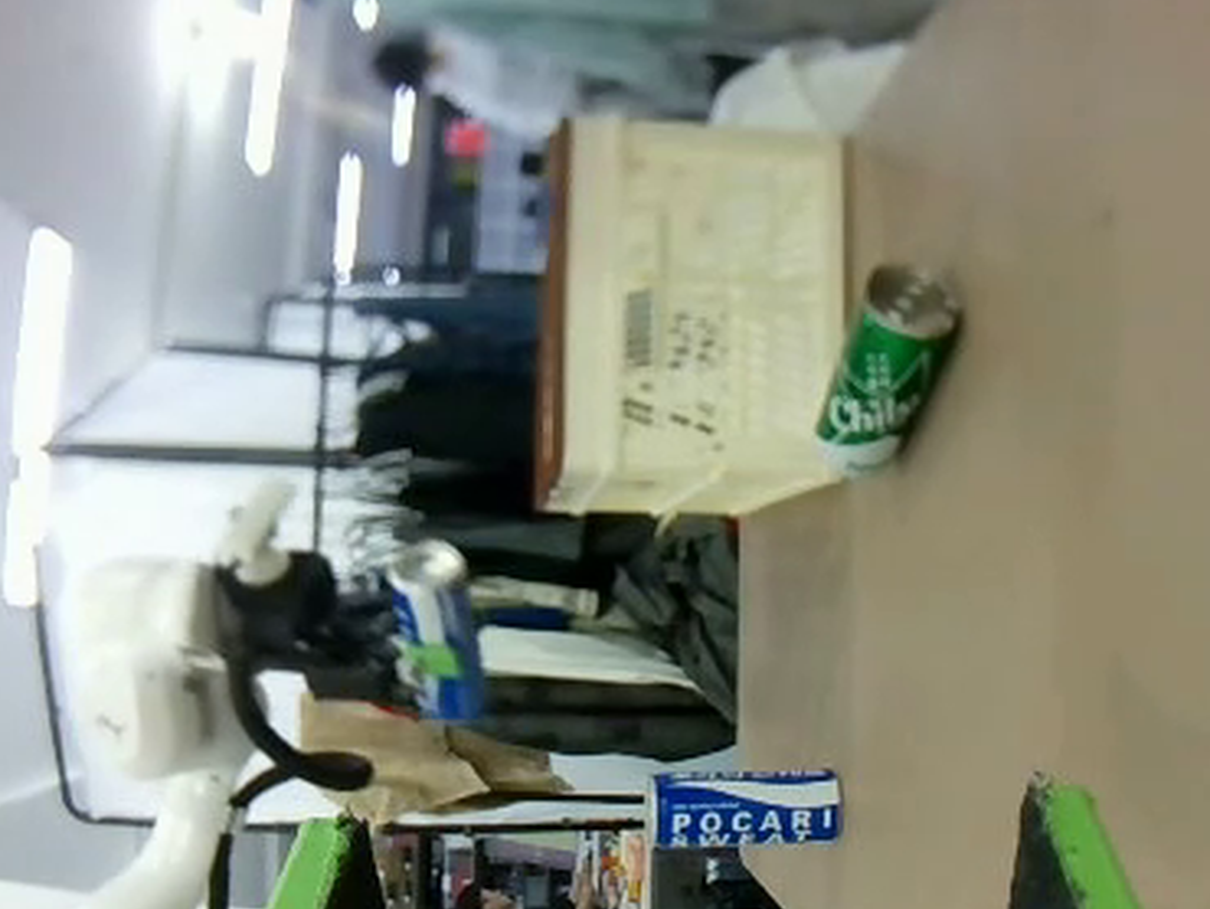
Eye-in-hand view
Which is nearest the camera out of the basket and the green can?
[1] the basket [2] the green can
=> [2]
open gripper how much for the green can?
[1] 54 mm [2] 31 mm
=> [1]
